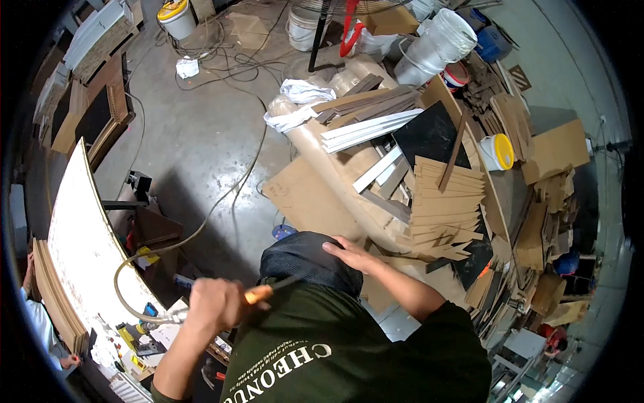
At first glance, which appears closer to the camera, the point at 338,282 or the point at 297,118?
the point at 338,282

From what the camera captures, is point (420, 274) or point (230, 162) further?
point (230, 162)

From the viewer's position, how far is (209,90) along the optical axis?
121.9cm

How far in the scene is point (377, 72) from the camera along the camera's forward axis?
112.6 cm

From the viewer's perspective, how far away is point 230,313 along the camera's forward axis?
0.23m

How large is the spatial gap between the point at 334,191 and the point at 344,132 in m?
0.38

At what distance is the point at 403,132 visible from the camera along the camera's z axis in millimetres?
840

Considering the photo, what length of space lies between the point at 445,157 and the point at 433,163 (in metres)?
0.12

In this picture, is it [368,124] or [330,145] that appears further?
[368,124]

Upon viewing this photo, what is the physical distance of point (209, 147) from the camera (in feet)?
4.03

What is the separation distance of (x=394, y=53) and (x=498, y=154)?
115.3 centimetres

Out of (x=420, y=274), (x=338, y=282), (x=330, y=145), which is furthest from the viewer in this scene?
(x=420, y=274)

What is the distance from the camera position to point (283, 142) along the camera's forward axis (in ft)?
4.10

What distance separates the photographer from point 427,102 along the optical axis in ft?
4.30

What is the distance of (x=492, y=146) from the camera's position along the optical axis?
1249 mm

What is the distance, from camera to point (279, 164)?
1271 mm

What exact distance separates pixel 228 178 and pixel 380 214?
0.94 m

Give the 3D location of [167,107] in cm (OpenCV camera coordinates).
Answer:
(-125.5, -72.3, 118.3)

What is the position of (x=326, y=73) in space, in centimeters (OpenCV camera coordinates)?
(1.6, -87.6, 126.8)

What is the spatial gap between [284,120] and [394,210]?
2.348 ft

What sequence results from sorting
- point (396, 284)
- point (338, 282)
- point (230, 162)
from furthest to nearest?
point (230, 162), point (338, 282), point (396, 284)

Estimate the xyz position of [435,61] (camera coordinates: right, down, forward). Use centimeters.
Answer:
(73.5, -90.7, 100.1)

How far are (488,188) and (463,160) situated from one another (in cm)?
31.1
